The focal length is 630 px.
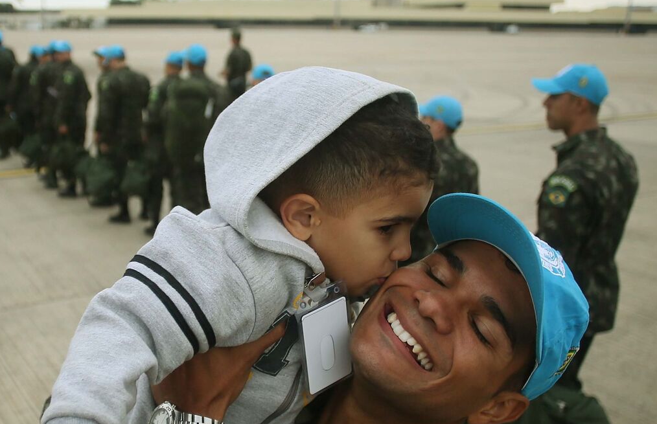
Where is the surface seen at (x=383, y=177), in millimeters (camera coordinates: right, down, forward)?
(91, -59, 1162)

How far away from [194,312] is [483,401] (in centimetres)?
64

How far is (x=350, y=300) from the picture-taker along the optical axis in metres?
1.42

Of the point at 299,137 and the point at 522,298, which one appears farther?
the point at 522,298

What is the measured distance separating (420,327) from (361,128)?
0.39m

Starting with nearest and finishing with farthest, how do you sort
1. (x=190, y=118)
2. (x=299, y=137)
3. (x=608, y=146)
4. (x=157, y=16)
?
(x=299, y=137) < (x=608, y=146) < (x=190, y=118) < (x=157, y=16)

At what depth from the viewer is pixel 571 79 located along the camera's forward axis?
3758 mm

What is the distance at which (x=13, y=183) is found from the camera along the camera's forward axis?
8036 mm

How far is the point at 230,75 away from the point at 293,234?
11867 mm

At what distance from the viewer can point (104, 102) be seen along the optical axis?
6.83 metres

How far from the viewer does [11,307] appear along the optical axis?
449cm

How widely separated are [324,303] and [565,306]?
427 mm

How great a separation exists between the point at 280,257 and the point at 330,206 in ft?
0.46

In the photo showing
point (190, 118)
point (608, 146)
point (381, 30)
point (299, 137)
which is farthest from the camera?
point (381, 30)

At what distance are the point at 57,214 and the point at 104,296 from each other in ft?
21.5

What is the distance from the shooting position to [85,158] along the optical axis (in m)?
7.38

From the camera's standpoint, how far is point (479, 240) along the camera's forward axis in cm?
138

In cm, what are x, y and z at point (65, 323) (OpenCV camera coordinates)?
(-192, 82, 430)

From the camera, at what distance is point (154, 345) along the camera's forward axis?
959 millimetres

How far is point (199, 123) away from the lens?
20.8 ft

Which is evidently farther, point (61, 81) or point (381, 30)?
point (381, 30)

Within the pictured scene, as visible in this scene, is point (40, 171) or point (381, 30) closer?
point (40, 171)

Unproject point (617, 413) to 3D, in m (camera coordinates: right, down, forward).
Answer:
(1.65, 1.19, 3.97)
